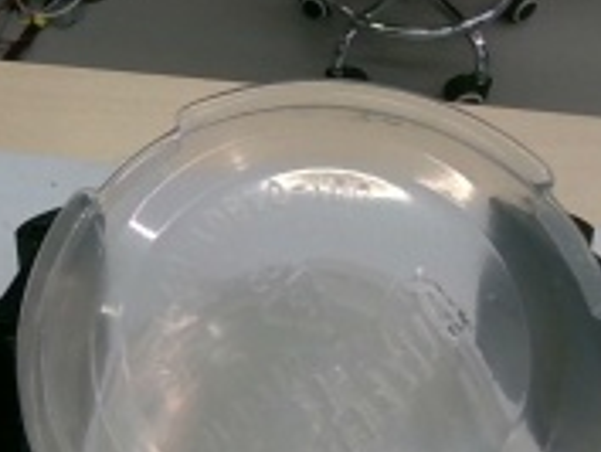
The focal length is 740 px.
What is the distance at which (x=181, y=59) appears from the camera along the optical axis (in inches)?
51.10

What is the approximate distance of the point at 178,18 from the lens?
1.351 meters

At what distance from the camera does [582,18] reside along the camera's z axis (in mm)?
1373

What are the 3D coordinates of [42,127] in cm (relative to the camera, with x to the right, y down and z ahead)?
(-13.0, -5.0, 35.9)

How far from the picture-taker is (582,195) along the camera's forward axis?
342 millimetres

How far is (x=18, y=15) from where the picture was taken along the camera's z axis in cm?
132.6

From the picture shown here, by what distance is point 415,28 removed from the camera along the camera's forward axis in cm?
125.9

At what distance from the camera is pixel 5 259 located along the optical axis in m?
0.302

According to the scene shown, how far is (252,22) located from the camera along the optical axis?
1356 millimetres

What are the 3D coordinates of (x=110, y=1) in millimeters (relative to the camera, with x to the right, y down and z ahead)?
(-363, -427, 1366)

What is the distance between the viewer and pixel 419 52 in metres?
1.316

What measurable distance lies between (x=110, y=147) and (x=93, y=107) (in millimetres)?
33

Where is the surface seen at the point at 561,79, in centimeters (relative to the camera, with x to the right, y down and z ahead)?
(43.4, -24.6, 129.4)
